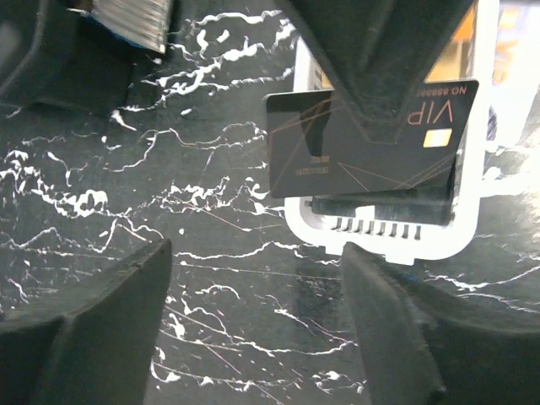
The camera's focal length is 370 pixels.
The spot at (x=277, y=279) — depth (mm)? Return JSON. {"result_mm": 275}
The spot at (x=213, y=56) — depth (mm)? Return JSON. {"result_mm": 305}
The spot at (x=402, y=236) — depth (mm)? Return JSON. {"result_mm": 224}
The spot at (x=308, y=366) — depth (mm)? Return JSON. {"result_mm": 263}
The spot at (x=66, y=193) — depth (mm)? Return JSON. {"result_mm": 362}
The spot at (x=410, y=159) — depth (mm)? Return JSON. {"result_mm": 169}
